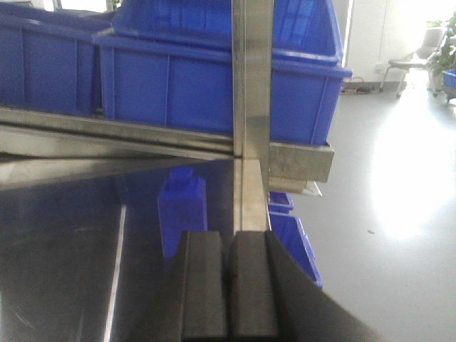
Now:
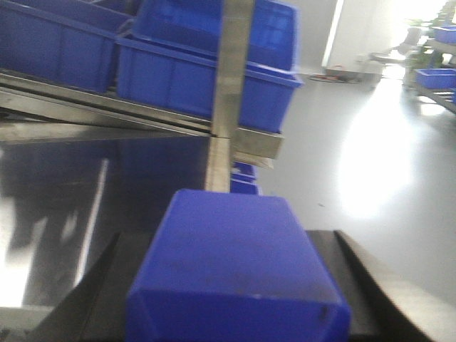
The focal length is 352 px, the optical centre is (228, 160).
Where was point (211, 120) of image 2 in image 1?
[232, 137]
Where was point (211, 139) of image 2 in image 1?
[235, 162]
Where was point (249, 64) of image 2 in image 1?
[275, 52]
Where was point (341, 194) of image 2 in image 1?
[389, 216]
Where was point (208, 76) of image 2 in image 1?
[221, 76]
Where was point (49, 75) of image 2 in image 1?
[15, 100]
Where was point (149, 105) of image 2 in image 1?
[146, 124]
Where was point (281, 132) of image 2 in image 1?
[328, 144]
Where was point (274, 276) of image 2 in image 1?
out of view
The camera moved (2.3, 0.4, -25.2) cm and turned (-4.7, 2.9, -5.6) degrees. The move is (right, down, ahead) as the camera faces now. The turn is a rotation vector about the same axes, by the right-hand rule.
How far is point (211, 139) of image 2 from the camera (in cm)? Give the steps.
In image 1: (235, 162)
Lens distortion: small
Corrected for the turn = (235, 162) rotated by (4.7, -2.9, 5.6) degrees = (218, 133)
Disparity in x = 218 - 211 = 7 px, too small to triangulate
Estimated depth: about 85.4 cm
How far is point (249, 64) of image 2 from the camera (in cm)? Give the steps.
In image 1: (275, 52)
Lens distortion: small
Corrected for the turn = (275, 52) rotated by (4.7, -2.9, 5.6) degrees = (270, 25)
Disparity in y = 25 - 64 = -39 px
Pixels from centre = 25 - 160 = -135 px
Depth = (focal length * move down - pixels from centre * move ahead) / disparity = (352 * 0.4 - (-135) * (-25.2)) / (-39) = (140.8 - 3402) / (-39) = -3261.2 / (-39) = 83.6 cm
